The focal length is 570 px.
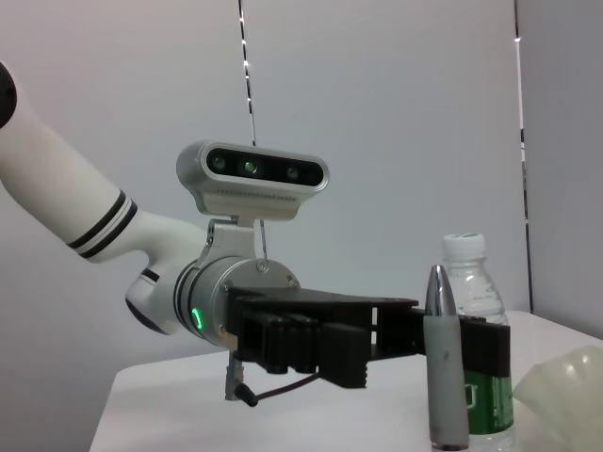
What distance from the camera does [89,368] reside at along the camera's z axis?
0.77 metres

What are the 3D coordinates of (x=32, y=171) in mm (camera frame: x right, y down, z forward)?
(-202, -41, 423)

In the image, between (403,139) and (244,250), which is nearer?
(244,250)

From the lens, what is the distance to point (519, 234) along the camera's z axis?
87.6 cm

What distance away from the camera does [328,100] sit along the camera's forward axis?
0.81 metres

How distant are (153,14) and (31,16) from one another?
5.91 inches

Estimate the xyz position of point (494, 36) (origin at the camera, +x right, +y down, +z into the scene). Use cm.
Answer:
(27.1, -27.9, 83.8)

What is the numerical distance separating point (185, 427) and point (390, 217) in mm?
428

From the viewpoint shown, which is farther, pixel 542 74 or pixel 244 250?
pixel 542 74

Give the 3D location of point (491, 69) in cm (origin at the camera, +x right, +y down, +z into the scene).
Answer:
(26.9, -23.2, 84.2)

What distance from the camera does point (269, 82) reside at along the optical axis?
2.598 feet

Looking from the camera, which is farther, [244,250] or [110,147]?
[110,147]

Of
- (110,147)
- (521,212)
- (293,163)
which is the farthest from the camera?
(521,212)

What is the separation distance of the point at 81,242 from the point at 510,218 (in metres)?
0.64

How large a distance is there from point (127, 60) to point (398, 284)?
1.613 feet

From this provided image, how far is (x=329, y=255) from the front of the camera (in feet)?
2.73

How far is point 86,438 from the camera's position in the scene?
778 mm

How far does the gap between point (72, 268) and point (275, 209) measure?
0.48 meters

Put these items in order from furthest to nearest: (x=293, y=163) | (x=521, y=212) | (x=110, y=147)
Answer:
(x=521, y=212)
(x=110, y=147)
(x=293, y=163)

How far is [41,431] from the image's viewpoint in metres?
0.77

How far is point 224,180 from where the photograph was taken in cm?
34.0

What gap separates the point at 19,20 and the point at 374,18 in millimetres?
466

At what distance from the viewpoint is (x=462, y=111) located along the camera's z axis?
842mm
